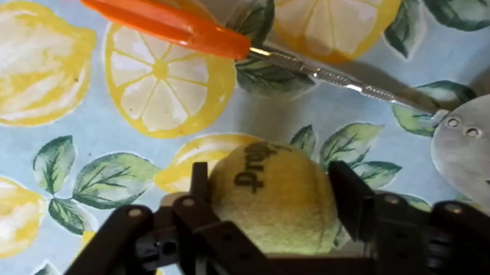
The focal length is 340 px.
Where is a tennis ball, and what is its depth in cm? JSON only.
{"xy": [275, 201], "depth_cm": 14.2}
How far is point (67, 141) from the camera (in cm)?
20.7
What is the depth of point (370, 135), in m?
0.198
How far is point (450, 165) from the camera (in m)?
0.197
